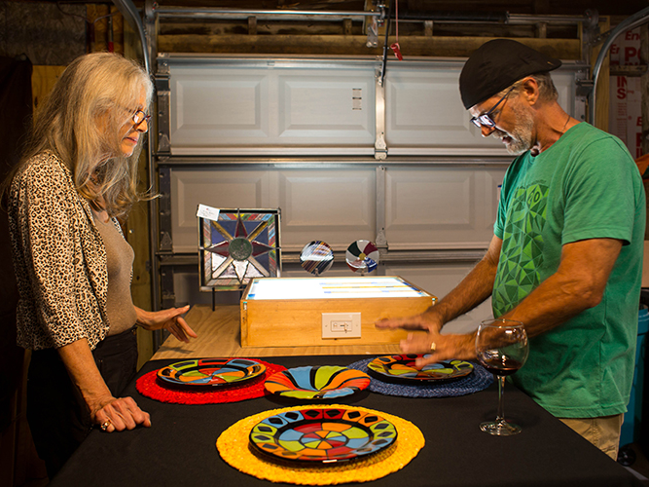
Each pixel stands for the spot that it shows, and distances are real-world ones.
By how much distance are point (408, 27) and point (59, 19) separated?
2.25 metres

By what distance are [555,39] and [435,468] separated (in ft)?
11.5

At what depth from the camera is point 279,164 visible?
3.33 meters

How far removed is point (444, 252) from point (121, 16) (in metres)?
2.58

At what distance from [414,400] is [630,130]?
11.4 feet

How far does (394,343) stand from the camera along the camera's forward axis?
1.76 meters

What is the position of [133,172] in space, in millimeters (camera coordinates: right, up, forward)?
(-631, 234, 1736)

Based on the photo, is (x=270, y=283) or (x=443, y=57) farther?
(x=443, y=57)

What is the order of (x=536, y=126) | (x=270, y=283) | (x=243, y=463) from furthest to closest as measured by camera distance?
(x=270, y=283)
(x=536, y=126)
(x=243, y=463)

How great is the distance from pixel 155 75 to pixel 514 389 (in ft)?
9.38

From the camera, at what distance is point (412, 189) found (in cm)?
344

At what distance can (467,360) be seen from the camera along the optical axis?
52.7 inches

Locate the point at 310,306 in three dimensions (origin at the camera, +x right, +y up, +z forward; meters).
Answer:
(-0.04, -0.21, 1.72)

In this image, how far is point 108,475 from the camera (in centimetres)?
85

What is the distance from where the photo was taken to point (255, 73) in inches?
130

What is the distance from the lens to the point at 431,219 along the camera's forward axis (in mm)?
3450

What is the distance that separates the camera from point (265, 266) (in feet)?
7.80

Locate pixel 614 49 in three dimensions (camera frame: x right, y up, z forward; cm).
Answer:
(207, 139, 373)

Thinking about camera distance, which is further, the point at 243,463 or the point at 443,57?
the point at 443,57

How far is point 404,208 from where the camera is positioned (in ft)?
11.3

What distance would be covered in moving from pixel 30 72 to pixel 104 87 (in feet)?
7.03

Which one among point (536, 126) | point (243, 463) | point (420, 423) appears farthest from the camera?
point (536, 126)

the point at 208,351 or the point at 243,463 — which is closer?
the point at 243,463
